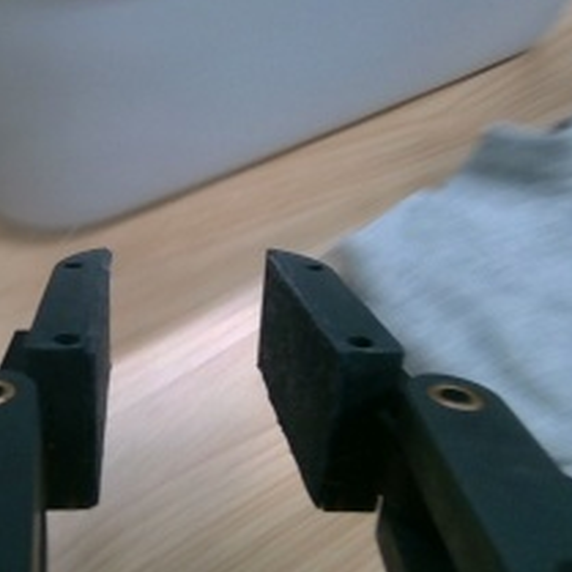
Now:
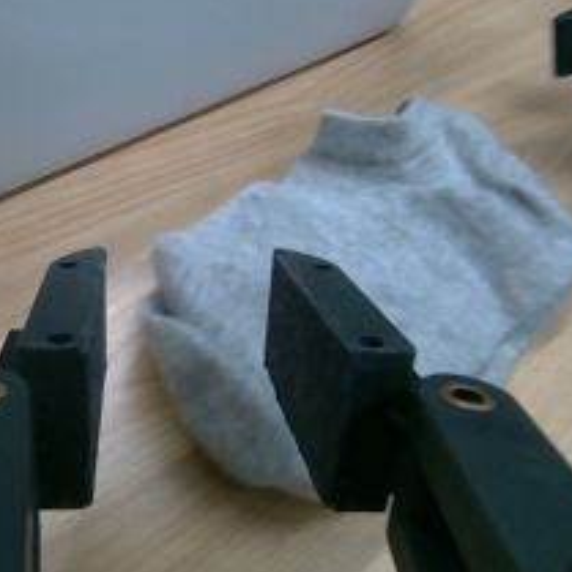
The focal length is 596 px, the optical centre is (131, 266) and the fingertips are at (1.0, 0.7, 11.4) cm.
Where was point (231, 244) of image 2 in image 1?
[401, 249]
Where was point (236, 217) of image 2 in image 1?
[401, 224]
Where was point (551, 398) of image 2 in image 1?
out of view
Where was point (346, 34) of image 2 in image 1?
[484, 54]
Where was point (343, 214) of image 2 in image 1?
[508, 225]
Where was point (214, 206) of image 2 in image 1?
[379, 212]
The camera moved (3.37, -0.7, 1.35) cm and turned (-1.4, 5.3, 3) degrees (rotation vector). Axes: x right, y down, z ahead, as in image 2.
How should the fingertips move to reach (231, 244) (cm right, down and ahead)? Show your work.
Same point in image 1: (401, 249)
Lens distortion: small
With the camera's turn undone = (401, 249) rotated by (1.4, -5.3, -3) degrees = (336, 223)
Parallax in x = 336 - 231 = 105 px
Pixels from centre = 336 - 131 = 205 px
Depth = (focal length * move right - pixels from centre * move ahead) / parallax = (596 * 3.37 - 205 * 1.35) / 105 = (2008.52 - 276.75) / 105 = 1731.77 / 105 = 16.5 cm
Right of the camera = (x - centre x) * depth / focal length = (231 - 131) * 16.5 / 596 = 2.8 cm
Down from the camera = (y - centre y) * depth / focal length = (244 - 266) * 16.5 / 596 = -0.6 cm
Offset = (right, down, depth) - fingertips = (2.8, -0.6, 16.5) - (1.0, 0.7, 11.4) = (1.8, -1.3, 5.1) cm
Between the fingers? no
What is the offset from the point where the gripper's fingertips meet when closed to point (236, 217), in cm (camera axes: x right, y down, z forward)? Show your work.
Same point in image 1: (401, 224)
Lens distortion: small
With the camera's turn undone = (401, 224) rotated by (1.4, -5.3, -3) degrees = (335, 199)
Parallax in x = 335 - 236 = 99 px
Pixels from centre = 335 - 131 = 204 px
Depth = (focal length * move right - pixels from centre * move ahead) / parallax = (596 * 3.37 - 204 * 1.35) / 99 = (2008.52 - 275.4) / 99 = 1733.12 / 99 = 17.5 cm
Right of the camera = (x - centre x) * depth / focal length = (236 - 131) * 17.5 / 596 = 3.1 cm
Down from the camera = (y - centre y) * depth / focal length = (217 - 266) * 17.5 / 596 = -1.4 cm
Offset = (right, down, depth) - fingertips = (3.1, -1.4, 17.5) - (1.0, 0.7, 11.4) = (2.1, -2.1, 6.1) cm
Between the fingers? no
